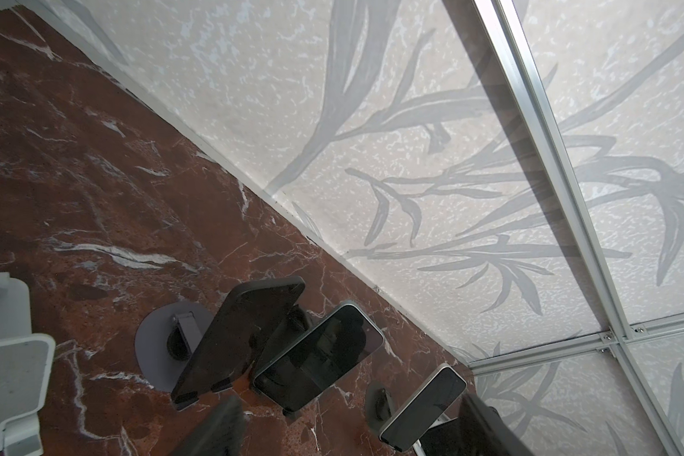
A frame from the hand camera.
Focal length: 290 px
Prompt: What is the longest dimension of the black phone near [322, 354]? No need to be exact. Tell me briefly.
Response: 0.15m.

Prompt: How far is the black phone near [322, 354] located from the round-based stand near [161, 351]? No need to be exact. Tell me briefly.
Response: Around 0.16m.

